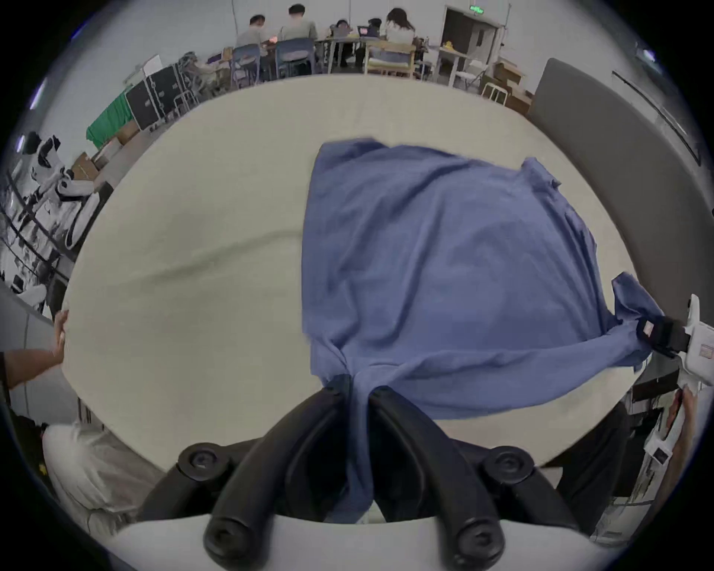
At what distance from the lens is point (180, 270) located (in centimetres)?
23.9

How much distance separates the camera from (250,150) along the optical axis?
1.186 ft

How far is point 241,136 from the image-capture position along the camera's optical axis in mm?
398

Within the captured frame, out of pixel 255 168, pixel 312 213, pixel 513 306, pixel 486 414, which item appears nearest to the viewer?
pixel 486 414

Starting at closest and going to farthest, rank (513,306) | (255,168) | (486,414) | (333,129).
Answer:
(486,414) → (513,306) → (255,168) → (333,129)

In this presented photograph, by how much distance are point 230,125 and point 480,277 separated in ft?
2.469

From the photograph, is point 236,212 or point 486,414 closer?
point 486,414

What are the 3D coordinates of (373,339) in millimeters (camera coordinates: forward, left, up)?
(186, -15, -48)

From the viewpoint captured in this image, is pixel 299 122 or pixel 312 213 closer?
pixel 312 213

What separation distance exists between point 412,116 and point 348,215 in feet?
1.476

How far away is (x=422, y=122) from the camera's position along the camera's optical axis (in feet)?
1.417

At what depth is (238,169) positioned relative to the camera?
1.088ft

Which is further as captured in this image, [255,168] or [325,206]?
[255,168]

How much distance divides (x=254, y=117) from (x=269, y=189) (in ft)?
1.388

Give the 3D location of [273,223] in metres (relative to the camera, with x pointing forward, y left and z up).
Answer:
(0.272, 0.116, 0.087)

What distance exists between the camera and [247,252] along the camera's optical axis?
0.252 metres

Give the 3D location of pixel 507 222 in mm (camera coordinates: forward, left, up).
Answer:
(246, -217, 92)

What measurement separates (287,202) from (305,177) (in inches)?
2.52

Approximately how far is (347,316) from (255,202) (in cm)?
23.9

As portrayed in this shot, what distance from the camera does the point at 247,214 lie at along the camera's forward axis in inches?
10.99

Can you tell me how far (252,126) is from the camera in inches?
16.64

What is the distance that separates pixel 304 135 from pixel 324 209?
25.9 cm

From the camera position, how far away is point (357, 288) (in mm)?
198
